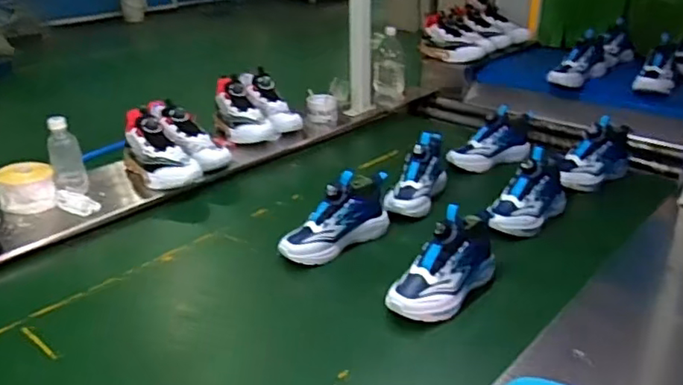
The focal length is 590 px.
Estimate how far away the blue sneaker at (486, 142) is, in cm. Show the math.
Edges: (464, 170), (527, 114)
Actual size across the line of sight ≈ 19.7 cm
Apparent size = √((527 − 464)² + (170 − 114)²) = 84 px
Distance = focal length × actual size ÷ apparent size = 590 × 19.7 ÷ 84 = 138.4 cm
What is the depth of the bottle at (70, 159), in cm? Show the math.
Edges: (55, 115), (75, 192)
Actual size across the line of sight ≈ 16.3 cm
Apparent size = √((75 − 55)² + (192 − 115)²) = 80 px
Distance = focal length × actual size ÷ apparent size = 590 × 16.3 ÷ 80 = 120.2 cm
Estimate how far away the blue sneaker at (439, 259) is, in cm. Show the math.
Edges: (484, 219), (412, 320)
Actual size across the line of sight ≈ 19.3 cm
Apparent size = √((484 − 412)² + (320 − 219)²) = 124 px
Distance = focal length × actual size ÷ apparent size = 590 × 19.3 ÷ 124 = 91.8 cm
